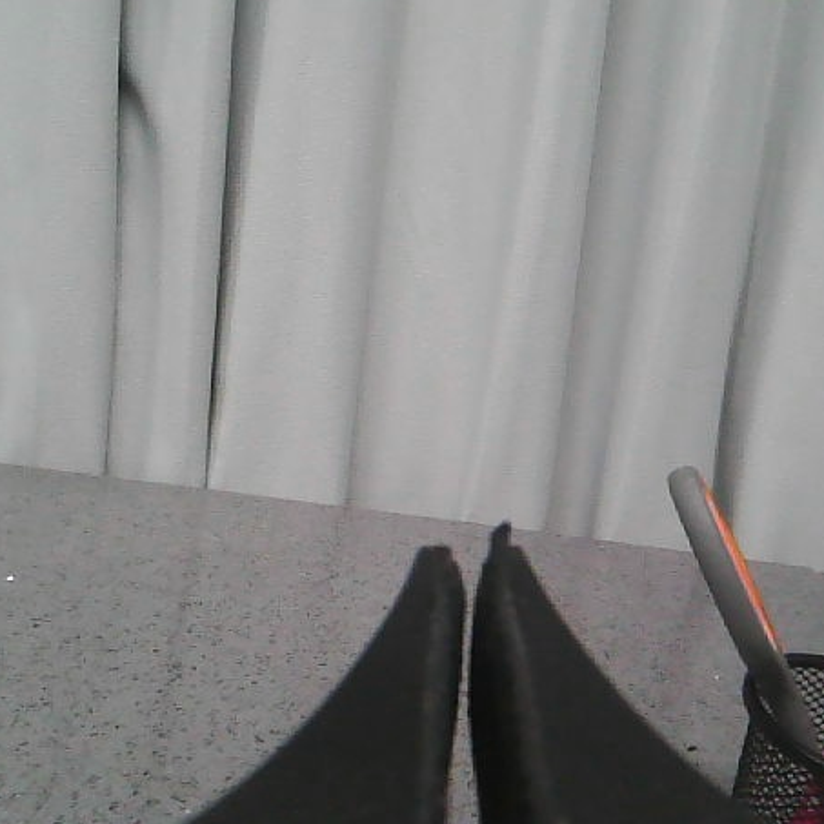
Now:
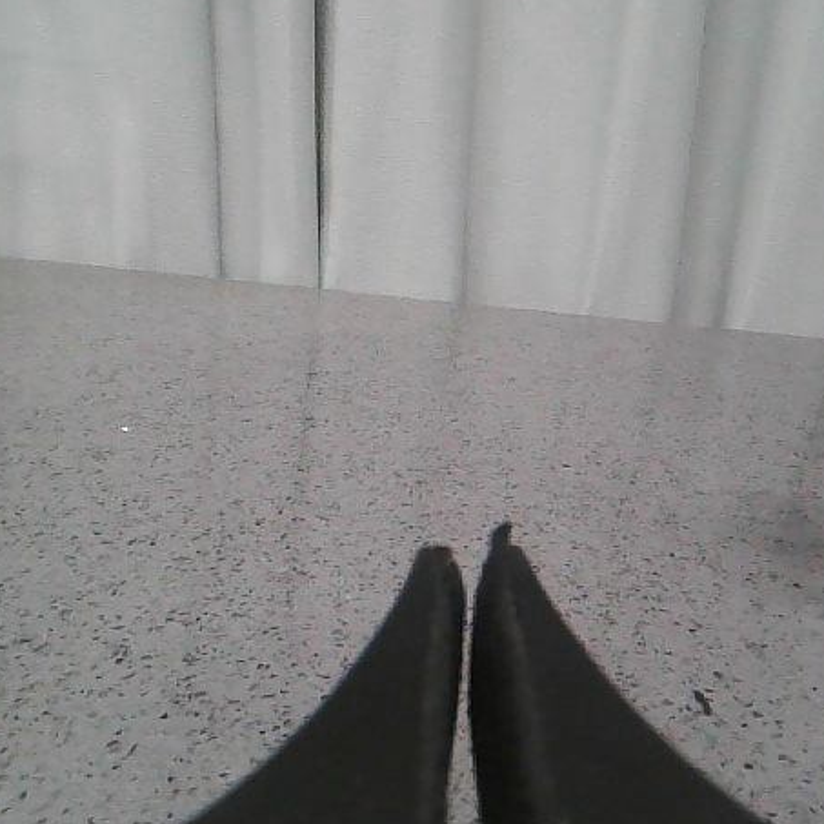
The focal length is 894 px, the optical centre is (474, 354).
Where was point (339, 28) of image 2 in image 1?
[243, 250]
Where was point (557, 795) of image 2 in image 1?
on the gripper
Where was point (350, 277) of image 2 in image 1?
[236, 478]
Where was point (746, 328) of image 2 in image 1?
[615, 538]
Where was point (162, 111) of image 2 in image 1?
[61, 314]
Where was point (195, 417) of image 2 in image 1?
[58, 665]
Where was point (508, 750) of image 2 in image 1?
on the gripper
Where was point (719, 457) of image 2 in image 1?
hidden
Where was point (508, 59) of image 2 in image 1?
[402, 281]
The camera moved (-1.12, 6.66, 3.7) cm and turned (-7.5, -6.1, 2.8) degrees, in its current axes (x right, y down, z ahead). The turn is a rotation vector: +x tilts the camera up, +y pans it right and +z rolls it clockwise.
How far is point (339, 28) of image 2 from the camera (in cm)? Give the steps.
Match in image 1: (243, 250)
Lens distortion: small
Without the rotation = (243, 250) rotated by (7.5, 6.1, -2.8) degrees = (331, 142)
Parallax in y = 142 - 28 = 114 px
Pixels from centre = 142 - 354 = -212 px
Depth = (focal length × move down - pixels from centre × move ahead) / parallax = (894 × 6.66 - (-212) × 3.7) / 114 = (5954.04 - (-784.4)) / 114 = 6738.44 / 114 = 59.1 cm
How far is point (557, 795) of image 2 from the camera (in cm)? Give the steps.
Match in image 1: it moves with the camera, so can't triangulate
Depth ≈ 6.3 cm
